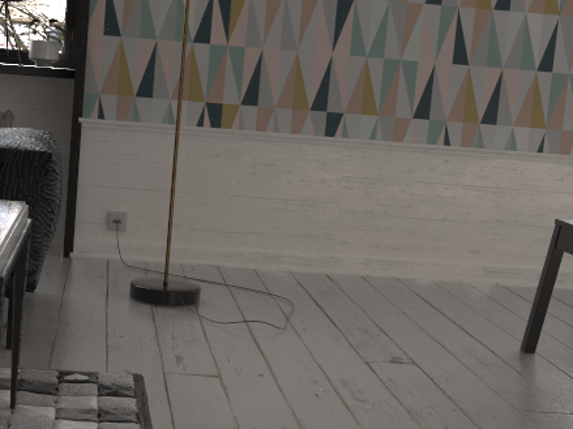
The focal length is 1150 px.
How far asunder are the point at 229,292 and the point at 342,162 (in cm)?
93

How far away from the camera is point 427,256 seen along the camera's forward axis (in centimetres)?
515

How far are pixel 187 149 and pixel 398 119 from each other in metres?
0.93

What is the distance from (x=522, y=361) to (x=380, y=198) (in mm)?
1476

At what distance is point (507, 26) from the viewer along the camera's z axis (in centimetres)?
507

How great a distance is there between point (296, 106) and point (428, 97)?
22.7 inches

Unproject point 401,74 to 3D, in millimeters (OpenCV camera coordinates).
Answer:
(492, -602, 5026)

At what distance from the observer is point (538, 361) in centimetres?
377

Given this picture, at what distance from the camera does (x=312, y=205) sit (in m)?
5.04

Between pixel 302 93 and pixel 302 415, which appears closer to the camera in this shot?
pixel 302 415

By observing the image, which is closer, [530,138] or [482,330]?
[482,330]

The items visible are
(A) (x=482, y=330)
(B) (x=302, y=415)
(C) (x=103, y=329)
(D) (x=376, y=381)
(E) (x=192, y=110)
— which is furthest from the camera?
(E) (x=192, y=110)

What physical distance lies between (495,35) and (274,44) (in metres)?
0.96

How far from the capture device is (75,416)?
267 centimetres

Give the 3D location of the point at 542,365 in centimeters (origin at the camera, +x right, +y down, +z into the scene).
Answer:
(81, 48, 372)

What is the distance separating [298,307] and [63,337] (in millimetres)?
1081

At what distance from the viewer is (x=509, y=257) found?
5.21 meters

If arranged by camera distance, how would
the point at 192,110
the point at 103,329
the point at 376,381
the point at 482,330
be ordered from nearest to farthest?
the point at 376,381, the point at 103,329, the point at 482,330, the point at 192,110

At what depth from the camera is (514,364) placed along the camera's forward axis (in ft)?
12.2

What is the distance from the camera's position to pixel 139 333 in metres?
3.62

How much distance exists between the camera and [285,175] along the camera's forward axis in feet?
16.4

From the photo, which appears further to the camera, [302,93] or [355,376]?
[302,93]

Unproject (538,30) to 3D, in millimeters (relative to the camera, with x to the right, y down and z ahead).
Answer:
(1086, -796, 5091)
